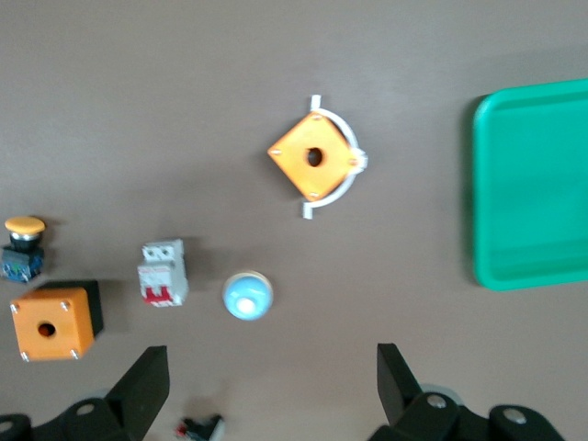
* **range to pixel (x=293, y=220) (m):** 0.474
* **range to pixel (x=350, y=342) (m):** 0.518
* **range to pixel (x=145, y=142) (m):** 0.442
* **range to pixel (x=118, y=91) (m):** 0.427
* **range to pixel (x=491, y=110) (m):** 0.430
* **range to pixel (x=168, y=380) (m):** 0.149
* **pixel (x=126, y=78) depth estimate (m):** 0.424
